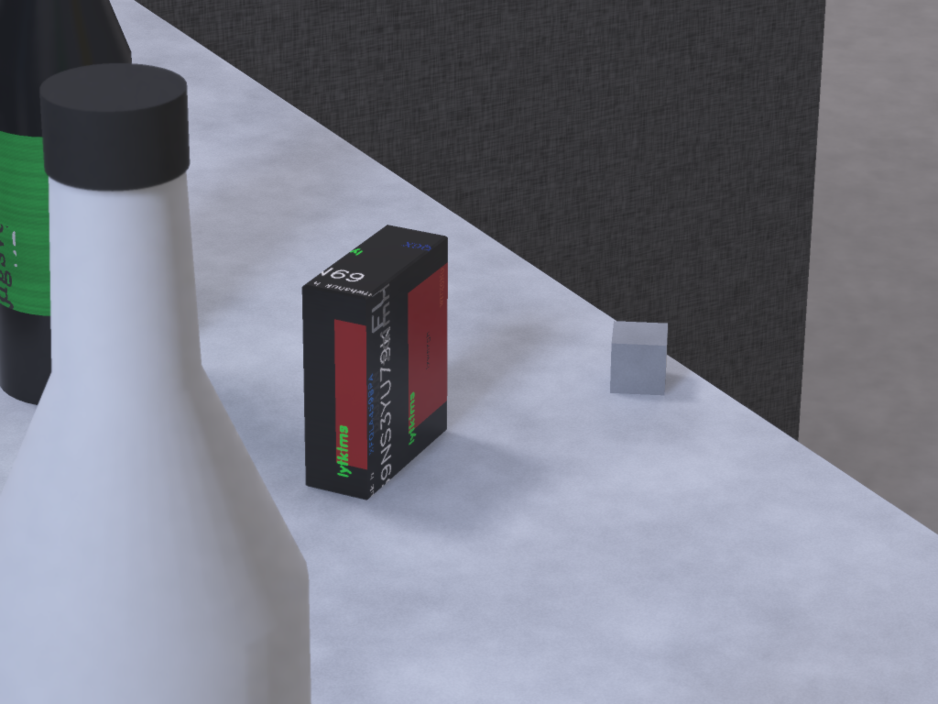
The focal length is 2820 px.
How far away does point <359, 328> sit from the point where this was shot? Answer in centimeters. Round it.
103 centimeters.
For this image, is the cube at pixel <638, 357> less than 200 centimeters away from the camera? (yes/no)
Yes.
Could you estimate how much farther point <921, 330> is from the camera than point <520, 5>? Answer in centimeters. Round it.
131 centimeters.
